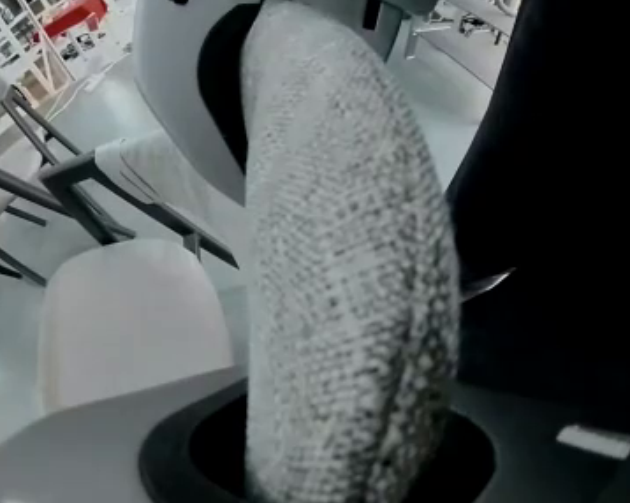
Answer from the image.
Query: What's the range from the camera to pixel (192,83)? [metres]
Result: 0.087 meters
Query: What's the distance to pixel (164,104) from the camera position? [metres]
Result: 0.090 meters
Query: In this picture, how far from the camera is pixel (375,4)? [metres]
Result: 0.094 meters
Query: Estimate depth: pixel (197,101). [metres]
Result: 0.091 meters
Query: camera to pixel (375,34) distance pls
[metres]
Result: 0.104 meters
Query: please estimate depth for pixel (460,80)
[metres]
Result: 1.317 meters
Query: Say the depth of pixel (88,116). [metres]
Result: 1.384 meters
